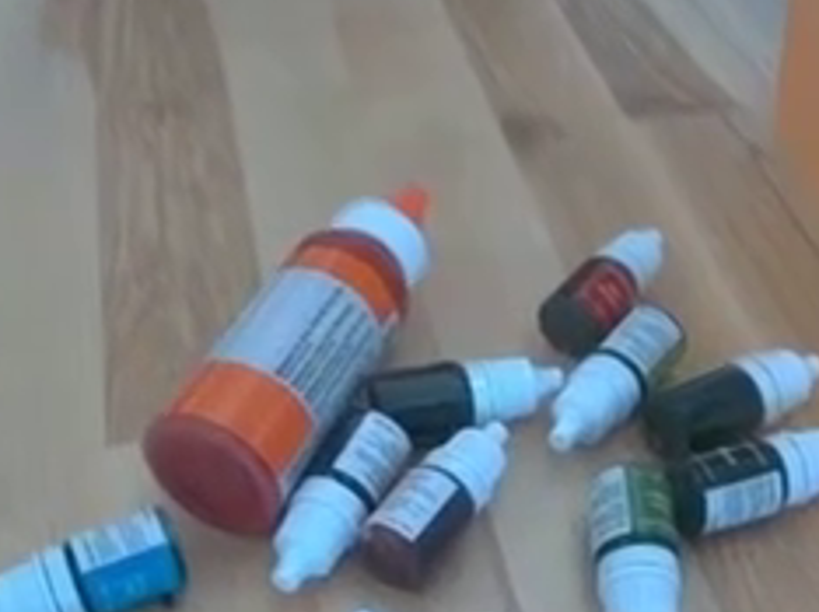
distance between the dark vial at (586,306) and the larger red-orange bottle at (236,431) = 0.102 m
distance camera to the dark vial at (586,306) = 0.296 m
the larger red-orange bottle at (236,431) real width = 0.032 m
